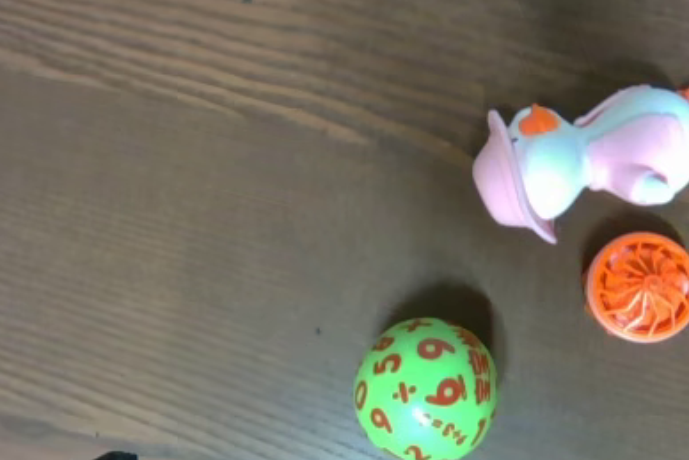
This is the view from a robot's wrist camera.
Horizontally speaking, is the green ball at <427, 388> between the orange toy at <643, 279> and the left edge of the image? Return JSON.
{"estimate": "yes"}
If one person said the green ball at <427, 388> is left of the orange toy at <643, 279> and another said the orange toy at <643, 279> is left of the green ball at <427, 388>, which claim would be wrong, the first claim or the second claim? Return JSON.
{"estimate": "the second claim"}
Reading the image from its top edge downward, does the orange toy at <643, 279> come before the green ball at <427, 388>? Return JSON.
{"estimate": "yes"}
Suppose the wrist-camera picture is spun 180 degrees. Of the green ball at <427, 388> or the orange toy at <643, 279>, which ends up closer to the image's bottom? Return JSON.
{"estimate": "the orange toy"}
